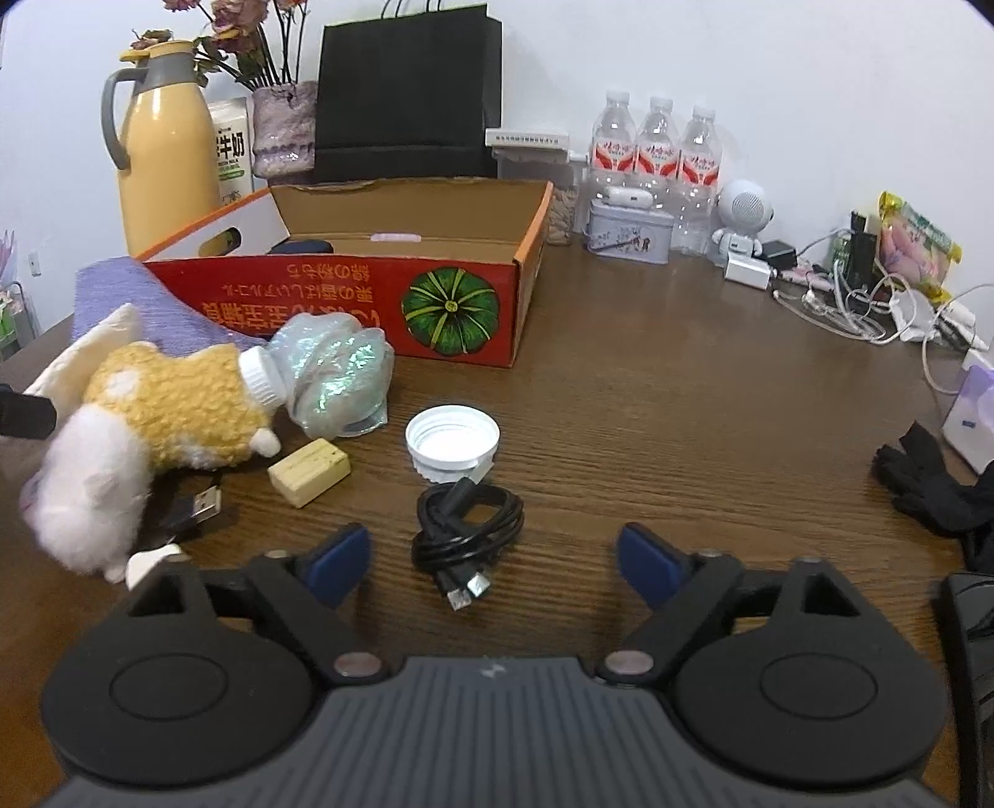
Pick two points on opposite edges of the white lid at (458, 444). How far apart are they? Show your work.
Actual size ≈ 4.0 cm
Edges: (405, 444), (498, 444)
Size in pixels = 498 - 405 = 93 px
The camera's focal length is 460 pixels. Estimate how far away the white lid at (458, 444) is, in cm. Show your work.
Distance from the camera = focal length × actual size / size in pixels = 460 × 4.0 / 93 = 19.8 cm
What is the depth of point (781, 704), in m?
0.04
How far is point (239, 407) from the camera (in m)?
0.18
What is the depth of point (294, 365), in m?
0.19
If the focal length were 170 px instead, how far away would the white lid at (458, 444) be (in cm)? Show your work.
Distance from the camera = focal length × actual size / size in pixels = 170 × 4.0 / 93 = 7.3 cm
